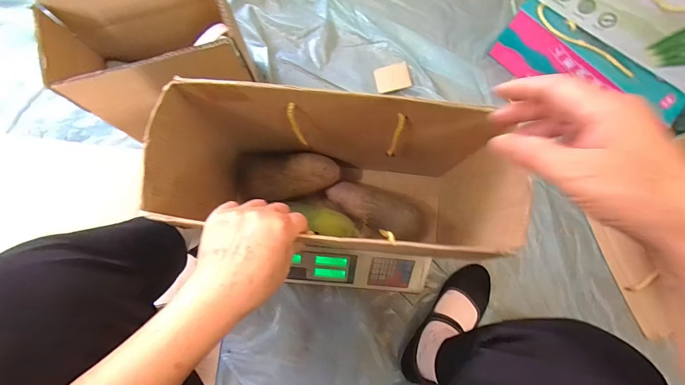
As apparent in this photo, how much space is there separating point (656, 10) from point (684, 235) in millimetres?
578

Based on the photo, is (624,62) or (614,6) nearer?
(614,6)

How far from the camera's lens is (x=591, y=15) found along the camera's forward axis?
606 mm

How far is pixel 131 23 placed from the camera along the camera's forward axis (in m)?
0.583

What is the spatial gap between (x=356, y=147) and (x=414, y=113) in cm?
13.4

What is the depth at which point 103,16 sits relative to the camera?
1.764 ft

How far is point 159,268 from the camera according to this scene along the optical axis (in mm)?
368

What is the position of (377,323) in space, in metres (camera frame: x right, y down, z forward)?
(0.068, 0.252, 0.653)

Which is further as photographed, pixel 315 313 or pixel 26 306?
pixel 315 313

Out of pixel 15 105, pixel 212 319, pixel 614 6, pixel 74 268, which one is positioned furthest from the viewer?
pixel 15 105

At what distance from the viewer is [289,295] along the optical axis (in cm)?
66.4

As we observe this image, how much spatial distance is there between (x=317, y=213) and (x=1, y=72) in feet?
2.522

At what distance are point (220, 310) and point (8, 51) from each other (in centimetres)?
84.8

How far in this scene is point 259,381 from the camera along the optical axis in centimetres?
61.2

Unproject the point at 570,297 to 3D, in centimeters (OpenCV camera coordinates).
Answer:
(45.1, 20.7, 66.9)

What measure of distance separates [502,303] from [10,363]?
0.711 metres

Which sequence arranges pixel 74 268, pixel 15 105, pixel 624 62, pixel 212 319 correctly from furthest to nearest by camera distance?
pixel 15 105
pixel 624 62
pixel 74 268
pixel 212 319

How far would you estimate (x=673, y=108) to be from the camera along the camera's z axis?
612 mm

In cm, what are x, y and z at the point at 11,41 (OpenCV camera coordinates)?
(-68.2, -31.1, 69.9)

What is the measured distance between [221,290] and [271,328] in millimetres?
427

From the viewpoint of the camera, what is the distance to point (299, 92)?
35.0 cm

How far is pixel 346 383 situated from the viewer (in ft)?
2.069
